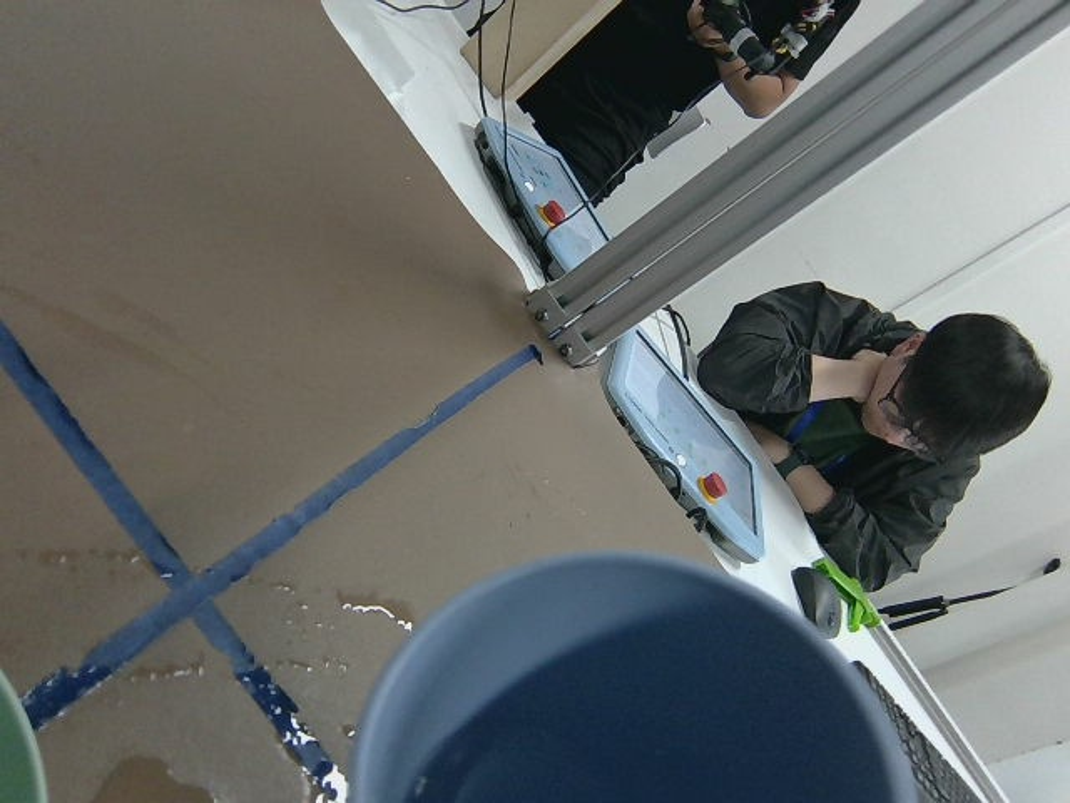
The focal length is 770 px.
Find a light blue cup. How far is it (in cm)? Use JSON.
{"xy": [580, 678], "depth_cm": 17.8}
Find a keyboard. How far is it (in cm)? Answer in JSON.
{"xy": [938, 778], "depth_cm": 102.2}
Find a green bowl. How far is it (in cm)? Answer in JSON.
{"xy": [20, 760], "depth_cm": 16.5}
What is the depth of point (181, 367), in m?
0.313
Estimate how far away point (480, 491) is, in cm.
42.9
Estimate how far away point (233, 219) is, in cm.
38.8
